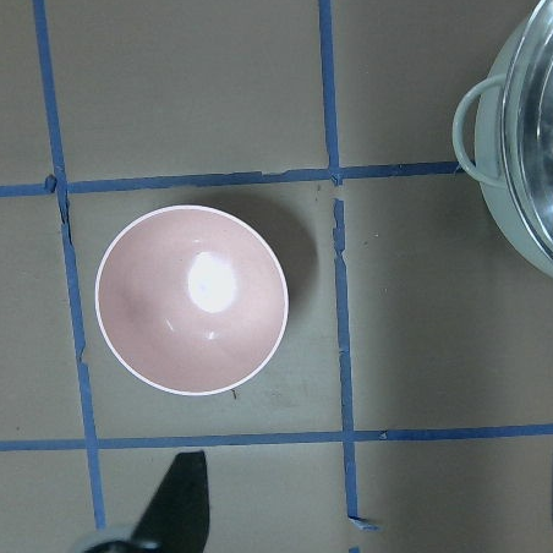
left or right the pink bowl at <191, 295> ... left
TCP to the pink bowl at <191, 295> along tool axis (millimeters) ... 338
